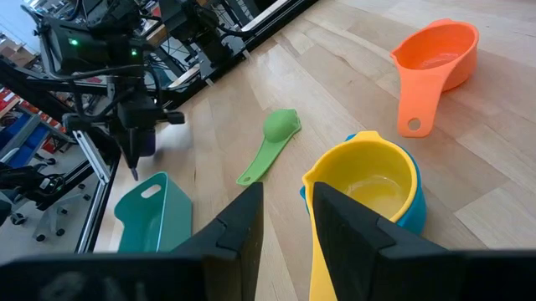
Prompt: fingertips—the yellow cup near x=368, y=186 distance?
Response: 5.8 in.

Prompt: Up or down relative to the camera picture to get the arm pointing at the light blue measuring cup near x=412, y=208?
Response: Down, in the camera frame.

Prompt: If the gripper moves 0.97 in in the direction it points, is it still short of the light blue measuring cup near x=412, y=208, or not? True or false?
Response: true

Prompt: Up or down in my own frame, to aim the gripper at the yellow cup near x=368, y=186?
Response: You'd move down.

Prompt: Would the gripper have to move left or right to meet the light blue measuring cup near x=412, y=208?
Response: I'm going with right.

